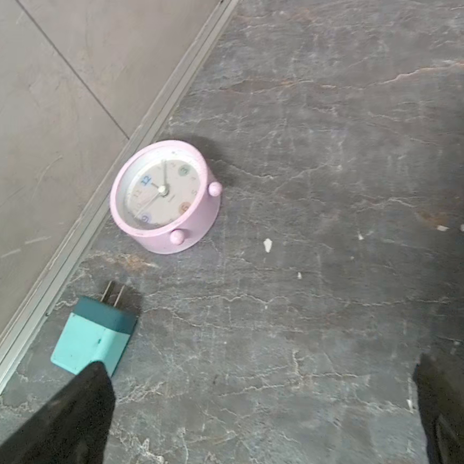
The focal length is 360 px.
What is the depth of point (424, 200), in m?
0.276
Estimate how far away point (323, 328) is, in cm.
24.9
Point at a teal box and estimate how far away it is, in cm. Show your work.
Location: (99, 326)
Endpoints: (64, 326), (122, 352)
Size in the image = √((122 - 64)² + (352 - 326)²) = 64 px
True size ≈ 4.5 cm
Depth = focal length × true size / size in the image = 360 × 4.5 / 64 = 25.3 cm
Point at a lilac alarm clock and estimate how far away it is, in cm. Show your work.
Location: (167, 189)
Endpoints: (129, 159), (204, 234)
Size in the image = √((204 - 129)² + (234 - 159)²) = 106 px
True size ≈ 9.1 cm
Depth = focal length × true size / size in the image = 360 × 9.1 / 106 = 30.9 cm
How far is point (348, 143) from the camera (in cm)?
31.5
